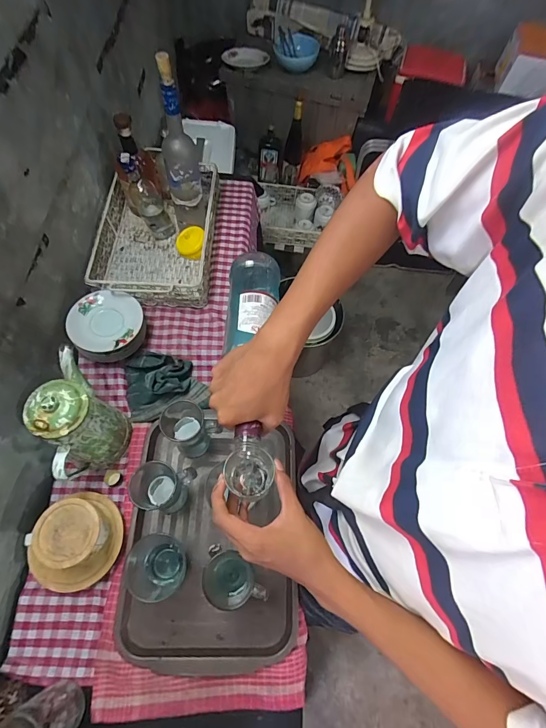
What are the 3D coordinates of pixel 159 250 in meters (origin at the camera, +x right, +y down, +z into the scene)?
(-0.295, -0.294, 0.934)

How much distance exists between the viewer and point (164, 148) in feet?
2.473

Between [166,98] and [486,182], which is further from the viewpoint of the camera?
[166,98]

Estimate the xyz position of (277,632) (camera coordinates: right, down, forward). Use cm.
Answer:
(0.8, 45.2, 60.6)

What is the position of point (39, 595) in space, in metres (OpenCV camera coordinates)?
(-0.402, 0.400, 0.621)

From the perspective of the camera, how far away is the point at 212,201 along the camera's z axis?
93.1 centimetres

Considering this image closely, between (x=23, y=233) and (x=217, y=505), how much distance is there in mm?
587

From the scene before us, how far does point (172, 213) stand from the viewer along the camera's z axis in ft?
3.257

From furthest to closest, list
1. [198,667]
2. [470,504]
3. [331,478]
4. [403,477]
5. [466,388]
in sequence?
[198,667]
[331,478]
[403,477]
[466,388]
[470,504]

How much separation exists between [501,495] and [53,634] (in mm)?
746

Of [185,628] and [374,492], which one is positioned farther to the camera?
[185,628]

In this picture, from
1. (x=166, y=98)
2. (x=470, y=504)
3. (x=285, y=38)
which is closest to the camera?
(x=470, y=504)

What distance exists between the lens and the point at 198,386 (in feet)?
2.582

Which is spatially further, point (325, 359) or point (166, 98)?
point (325, 359)

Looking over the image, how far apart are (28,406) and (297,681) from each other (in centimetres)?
62.3

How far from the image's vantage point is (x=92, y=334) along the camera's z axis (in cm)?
74.7

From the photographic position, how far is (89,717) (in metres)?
0.561

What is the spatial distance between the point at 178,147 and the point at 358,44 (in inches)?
46.41

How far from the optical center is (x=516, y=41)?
1.383 m

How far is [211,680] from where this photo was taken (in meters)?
0.585

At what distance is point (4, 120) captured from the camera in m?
0.565

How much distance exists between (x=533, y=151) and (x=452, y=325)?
0.141 meters

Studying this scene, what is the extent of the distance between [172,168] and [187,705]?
0.988 metres
